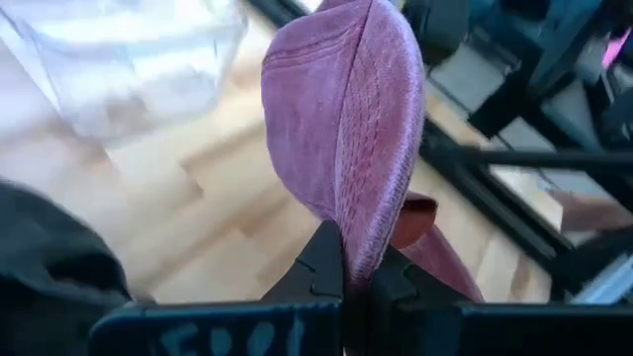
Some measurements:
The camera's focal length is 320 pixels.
the spot at (247, 18) vs the spot at (345, 268) closest: The spot at (345, 268)
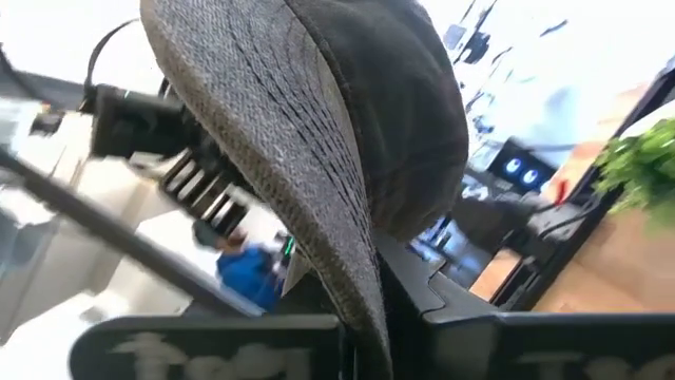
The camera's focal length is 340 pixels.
the spot at (201, 102) vs the spot at (544, 207) closest: The spot at (201, 102)
